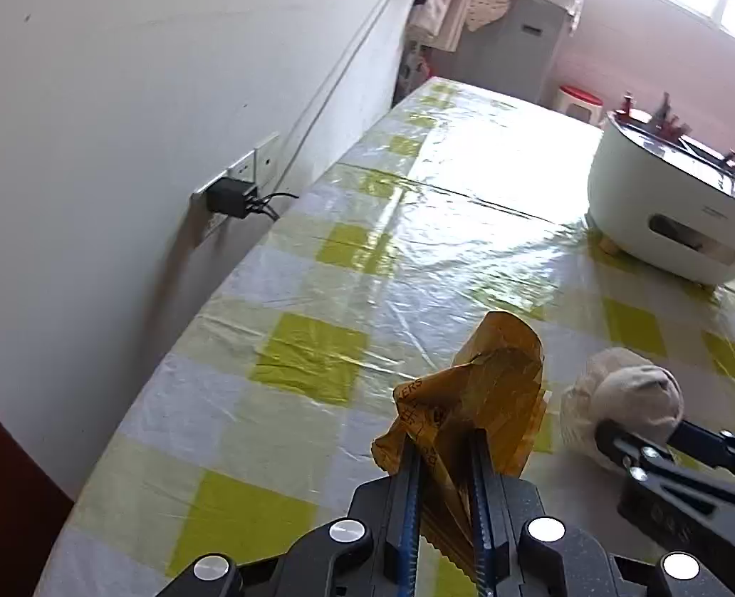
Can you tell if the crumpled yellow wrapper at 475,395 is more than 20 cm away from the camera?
no
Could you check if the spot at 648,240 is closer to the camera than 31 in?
yes
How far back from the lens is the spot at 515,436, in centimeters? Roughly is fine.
Close to 11 cm.
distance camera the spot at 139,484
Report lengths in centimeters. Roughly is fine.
The depth is 18 cm.
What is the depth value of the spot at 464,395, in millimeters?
I'd estimate 110 mm.
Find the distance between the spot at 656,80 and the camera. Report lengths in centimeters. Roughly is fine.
The camera is 191 cm from the spot at 656,80.
